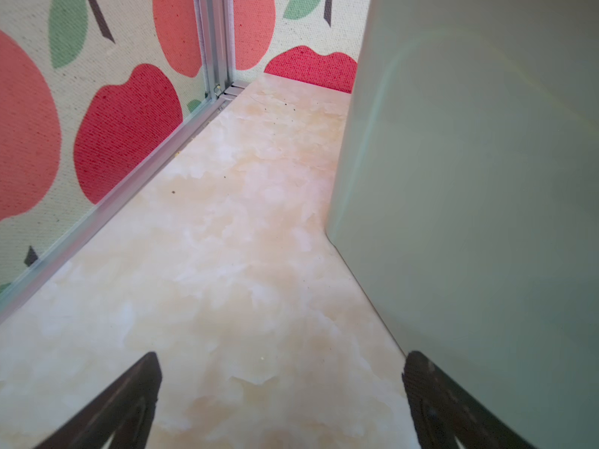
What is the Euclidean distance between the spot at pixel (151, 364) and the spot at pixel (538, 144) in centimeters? 13.4 cm
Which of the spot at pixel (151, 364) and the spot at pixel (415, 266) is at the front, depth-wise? The spot at pixel (151, 364)
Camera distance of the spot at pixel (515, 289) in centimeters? 9.2 cm
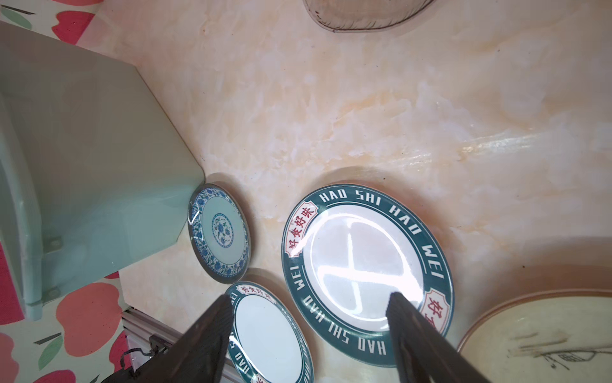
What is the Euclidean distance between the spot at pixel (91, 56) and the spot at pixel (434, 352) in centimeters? 56.4 cm
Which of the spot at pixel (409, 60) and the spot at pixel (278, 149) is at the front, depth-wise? The spot at pixel (409, 60)
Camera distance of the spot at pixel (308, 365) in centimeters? 27.7 cm
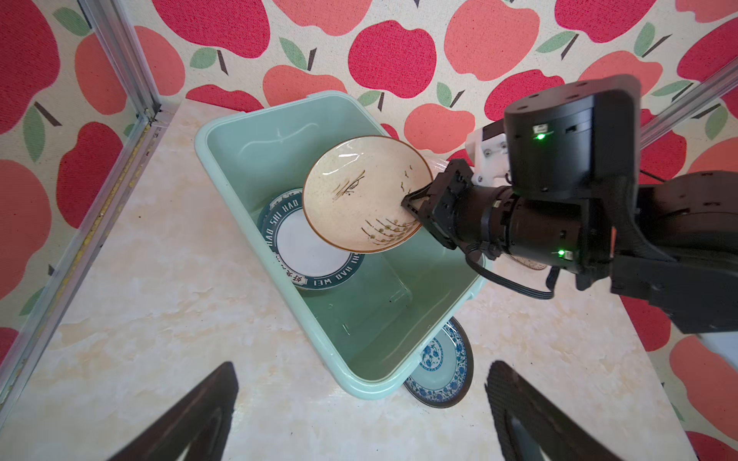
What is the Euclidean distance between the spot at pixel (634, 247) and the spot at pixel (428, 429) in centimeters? 38.5 cm
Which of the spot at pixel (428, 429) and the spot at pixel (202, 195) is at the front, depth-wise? The spot at pixel (428, 429)
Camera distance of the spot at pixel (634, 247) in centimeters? 15.1 cm
